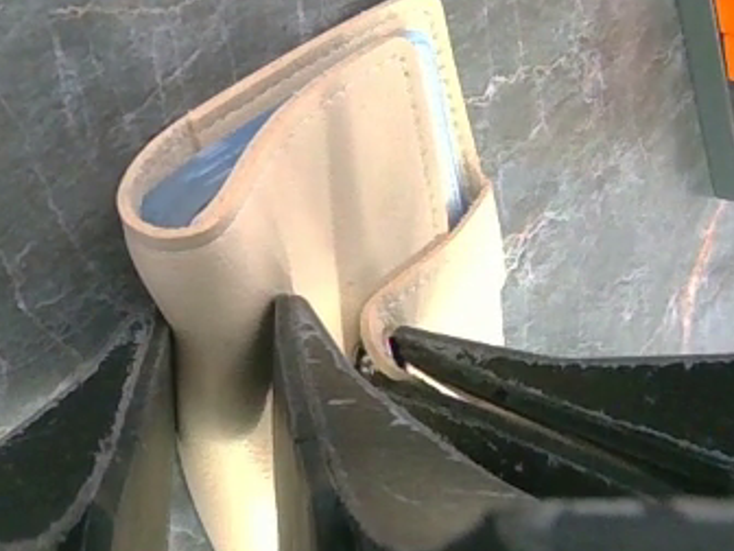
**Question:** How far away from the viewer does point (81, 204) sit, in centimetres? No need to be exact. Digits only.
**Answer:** 13

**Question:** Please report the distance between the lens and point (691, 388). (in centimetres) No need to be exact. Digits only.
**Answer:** 12

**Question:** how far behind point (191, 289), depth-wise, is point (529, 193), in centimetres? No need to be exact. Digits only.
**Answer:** 10

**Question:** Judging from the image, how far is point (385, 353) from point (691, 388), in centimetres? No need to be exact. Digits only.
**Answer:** 6

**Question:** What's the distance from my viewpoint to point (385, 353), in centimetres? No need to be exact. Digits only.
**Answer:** 16

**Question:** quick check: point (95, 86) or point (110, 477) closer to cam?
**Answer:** point (110, 477)

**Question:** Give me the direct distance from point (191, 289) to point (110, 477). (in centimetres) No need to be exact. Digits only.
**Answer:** 5

